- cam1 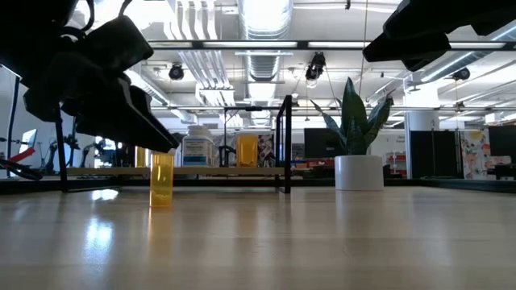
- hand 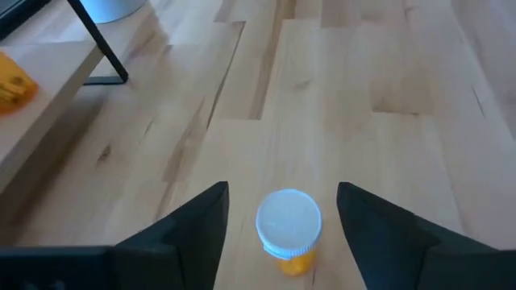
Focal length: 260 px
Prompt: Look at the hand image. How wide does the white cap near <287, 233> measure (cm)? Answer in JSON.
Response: {"value_cm": 2.6}

